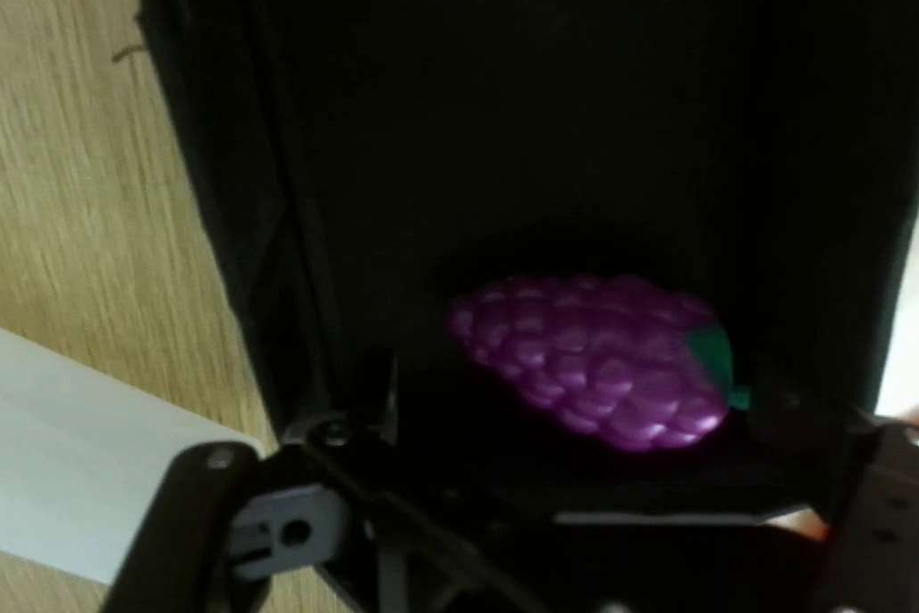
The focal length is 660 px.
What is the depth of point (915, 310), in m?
0.230
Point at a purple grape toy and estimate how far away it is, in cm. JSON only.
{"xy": [582, 338], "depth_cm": 16.8}
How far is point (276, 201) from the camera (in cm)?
16.6
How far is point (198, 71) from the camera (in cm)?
11.7
